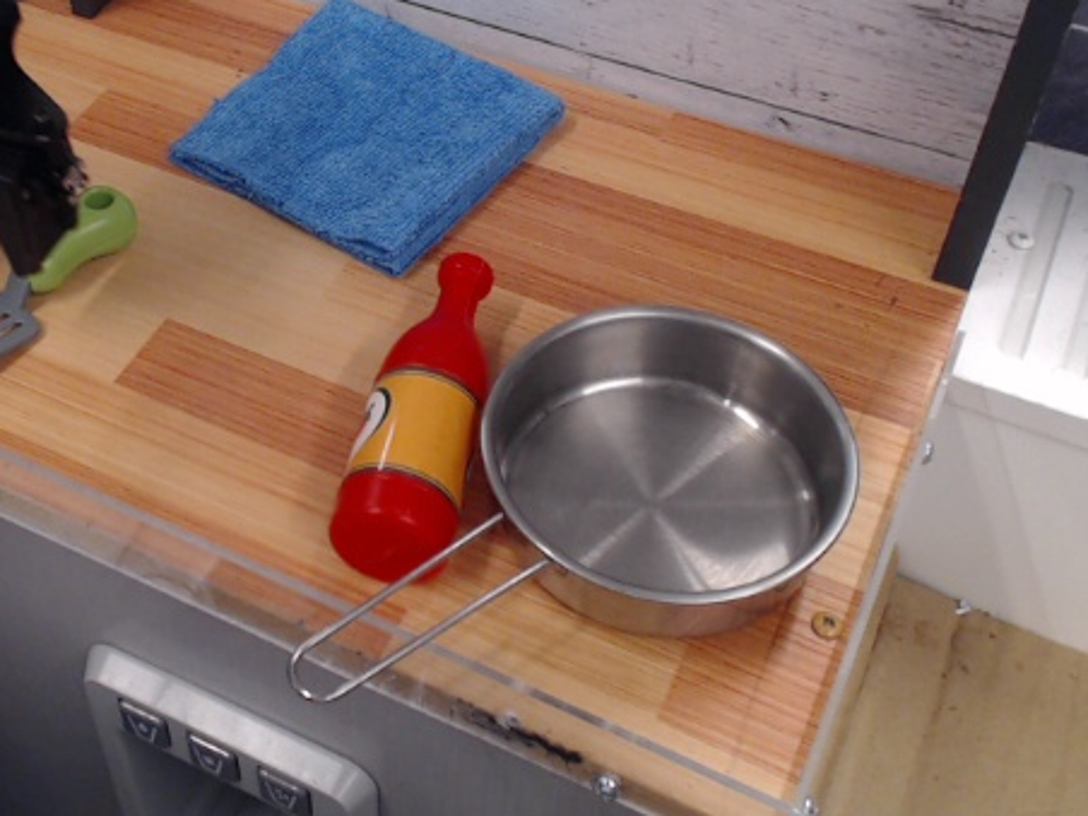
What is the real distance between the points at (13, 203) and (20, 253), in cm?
2.7
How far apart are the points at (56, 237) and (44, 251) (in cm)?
0.6
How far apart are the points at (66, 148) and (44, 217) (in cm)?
2.9
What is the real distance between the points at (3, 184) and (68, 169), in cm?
1.8
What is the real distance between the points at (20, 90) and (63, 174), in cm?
2.6
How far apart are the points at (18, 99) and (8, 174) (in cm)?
2.1
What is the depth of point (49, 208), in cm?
44.4
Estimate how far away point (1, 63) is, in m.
0.415
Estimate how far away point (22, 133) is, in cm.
39.7
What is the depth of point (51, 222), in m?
0.447
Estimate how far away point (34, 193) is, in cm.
41.8
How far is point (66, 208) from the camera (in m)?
0.450
